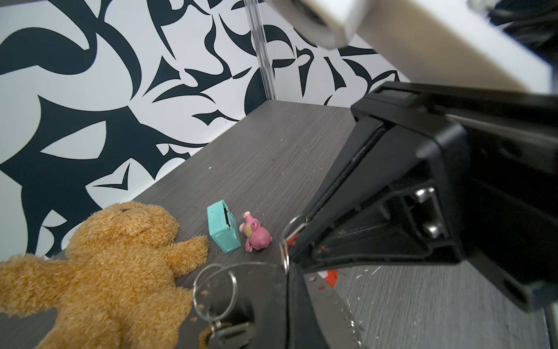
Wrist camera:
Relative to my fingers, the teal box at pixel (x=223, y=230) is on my left.
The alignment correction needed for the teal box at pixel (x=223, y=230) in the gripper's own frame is 0.094m left and 0.128m down.
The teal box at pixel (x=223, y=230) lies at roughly 0.299m from the camera.
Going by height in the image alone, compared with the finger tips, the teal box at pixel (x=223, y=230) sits higher.
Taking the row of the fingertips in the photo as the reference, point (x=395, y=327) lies below it.
